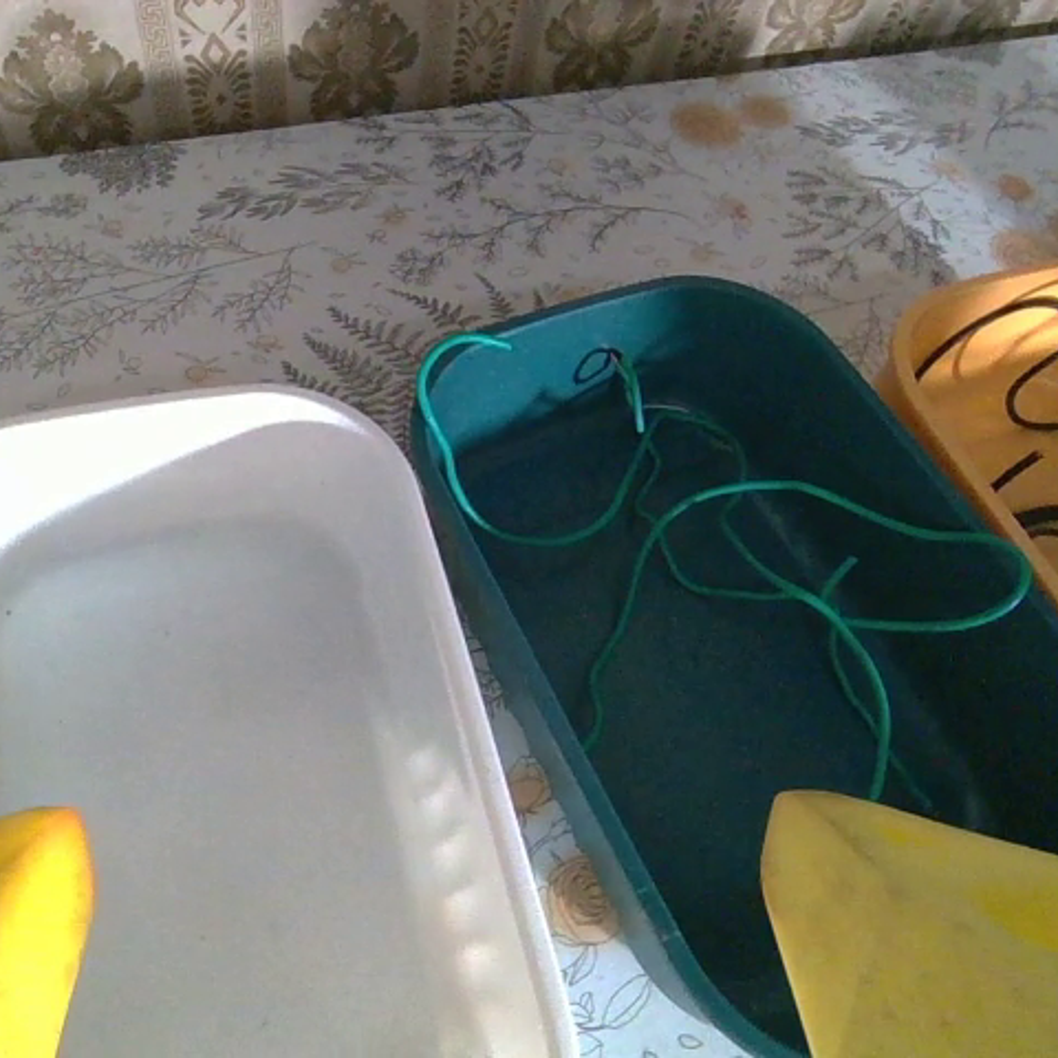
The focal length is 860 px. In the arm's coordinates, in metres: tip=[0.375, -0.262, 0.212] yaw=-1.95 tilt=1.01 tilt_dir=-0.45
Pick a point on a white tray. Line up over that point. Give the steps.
White tray: pixel (139, 662)
Going straight down, the gripper lands at: (355, 979)
Error right in the picture ≈ -0.076 m
Error up in the picture ≈ 0.097 m
Picture right, in the arm's axes = (cos(yaw), sin(yaw)) = (cos(-1.95), sin(-1.95)) = (-0.370, -0.929)
Picture up, in the arm's axes = (-sin(yaw), cos(yaw)) = (0.929, -0.370)
Move = error right × picture right + error up × picture up = -0.076 × (-0.370, -0.929) + 0.097 × (0.929, -0.370) = (0.118, 0.035) m
New position = tip + move = (0.375, -0.262) + (0.118, 0.035) = (0.493, -0.227) m
Distance to move = √(0.118² + 0.035²) = 0.123 m
Lined up before the move (within 0.02 m)? 0.123 ≥ 0.02, so no
